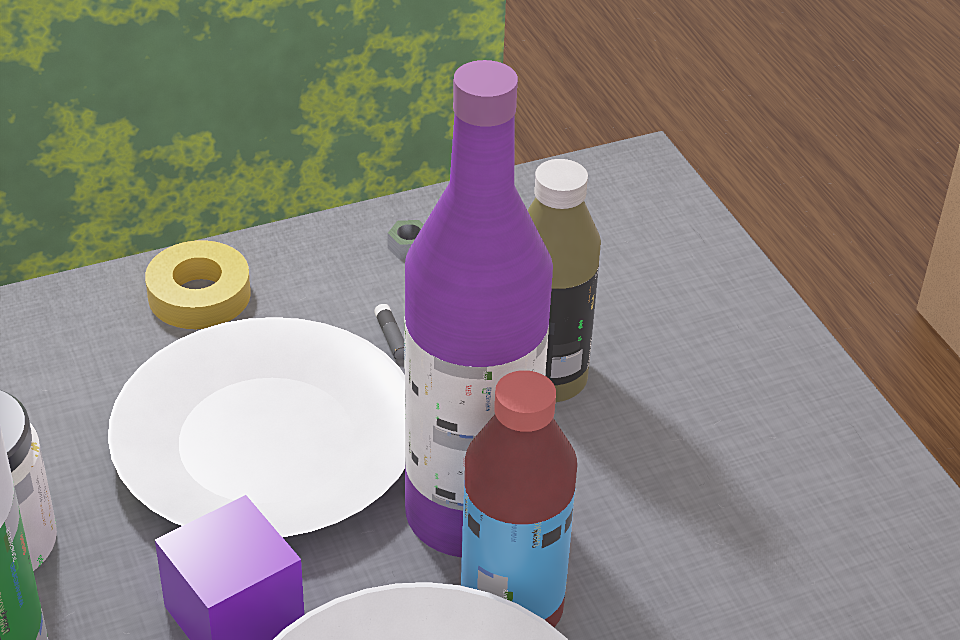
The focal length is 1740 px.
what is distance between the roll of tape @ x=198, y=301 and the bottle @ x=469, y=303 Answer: 30.8 cm
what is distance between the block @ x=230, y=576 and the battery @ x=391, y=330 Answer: 25.6 cm
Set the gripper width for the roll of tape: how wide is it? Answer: 6.6 cm
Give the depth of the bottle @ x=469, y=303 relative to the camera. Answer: 86.5 cm
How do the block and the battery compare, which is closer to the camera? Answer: the block
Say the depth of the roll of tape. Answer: 111.8 cm
